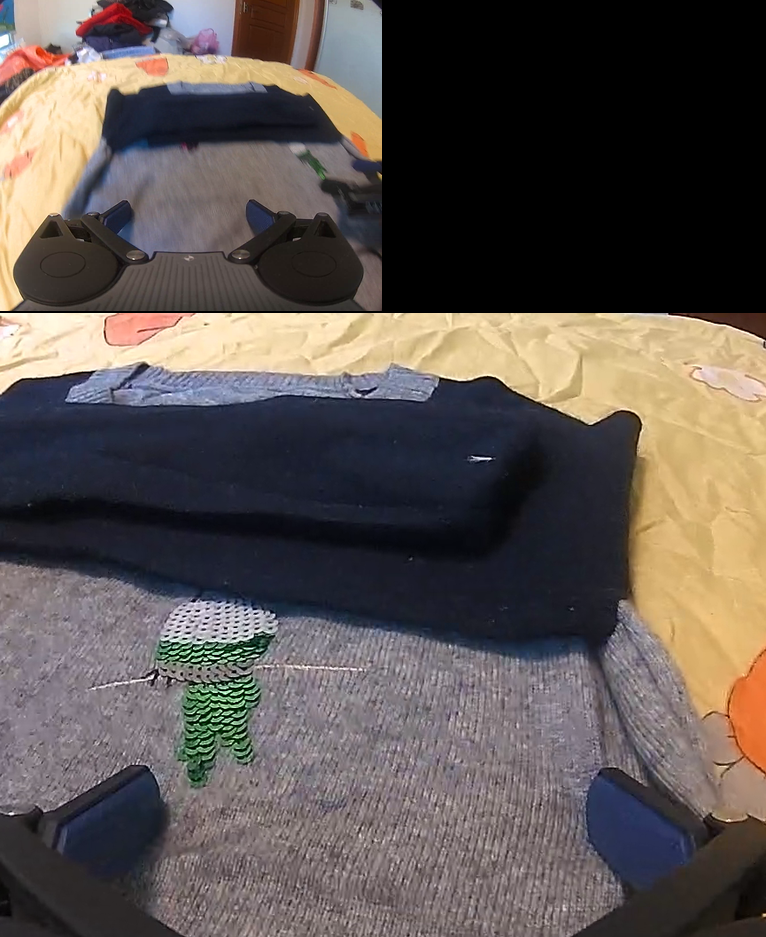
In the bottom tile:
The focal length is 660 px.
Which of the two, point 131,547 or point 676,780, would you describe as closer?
point 676,780

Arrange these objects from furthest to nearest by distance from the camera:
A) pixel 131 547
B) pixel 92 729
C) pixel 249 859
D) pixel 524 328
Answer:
pixel 524 328, pixel 131 547, pixel 92 729, pixel 249 859

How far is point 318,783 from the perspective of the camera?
5.72 inches

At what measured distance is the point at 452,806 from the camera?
0.14 metres

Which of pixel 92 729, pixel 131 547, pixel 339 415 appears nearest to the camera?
pixel 92 729

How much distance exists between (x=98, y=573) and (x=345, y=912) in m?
0.14

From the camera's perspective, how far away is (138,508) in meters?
0.22

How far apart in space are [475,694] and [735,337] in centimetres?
51.2

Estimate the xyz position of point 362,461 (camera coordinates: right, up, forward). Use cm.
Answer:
(-0.7, 5.8, 23.1)

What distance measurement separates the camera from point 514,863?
0.13m

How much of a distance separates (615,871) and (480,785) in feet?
0.12

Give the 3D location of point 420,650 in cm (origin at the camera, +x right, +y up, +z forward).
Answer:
(1.0, -0.7, 18.1)

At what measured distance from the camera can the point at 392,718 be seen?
0.16 metres

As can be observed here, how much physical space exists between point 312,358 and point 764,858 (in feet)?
1.21

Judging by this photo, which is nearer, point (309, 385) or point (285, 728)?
point (285, 728)

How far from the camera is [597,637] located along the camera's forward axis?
178mm

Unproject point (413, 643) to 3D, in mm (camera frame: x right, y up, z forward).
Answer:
(8, -5, 184)

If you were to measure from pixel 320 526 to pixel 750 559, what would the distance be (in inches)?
6.30

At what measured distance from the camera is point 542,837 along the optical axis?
134 millimetres

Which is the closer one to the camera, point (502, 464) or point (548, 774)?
point (548, 774)

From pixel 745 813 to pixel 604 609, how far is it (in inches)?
2.79

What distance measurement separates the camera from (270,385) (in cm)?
34.0

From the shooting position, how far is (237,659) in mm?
177
